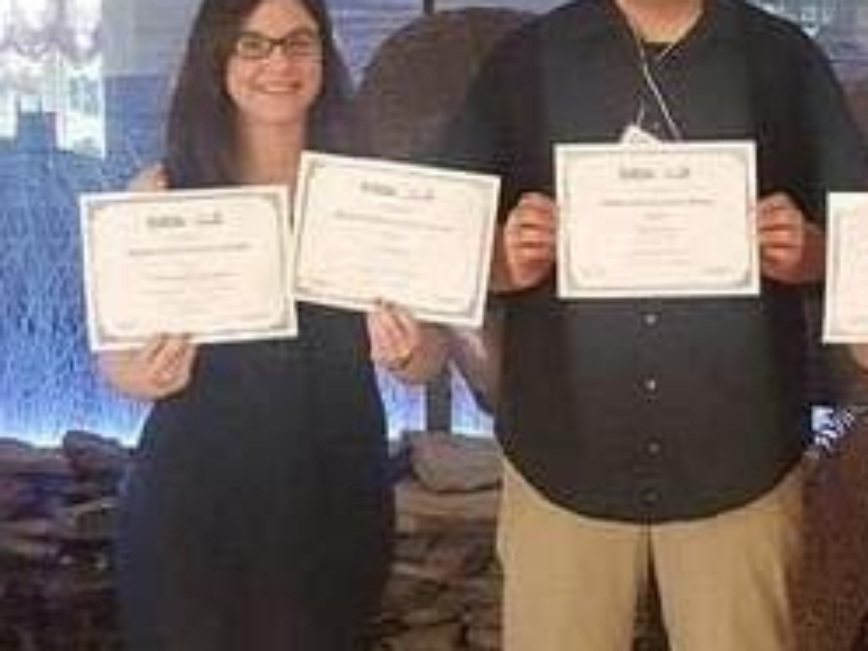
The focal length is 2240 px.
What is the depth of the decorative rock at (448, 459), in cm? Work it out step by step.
Opposite edges: (408, 463), (500, 463)
True size ≈ 20.5 cm
Apparent size = 500 - 408 = 92 px
Distance from the camera = focal length · true size / apparent size = 2240 · 20.5 / 92 = 499.1 cm
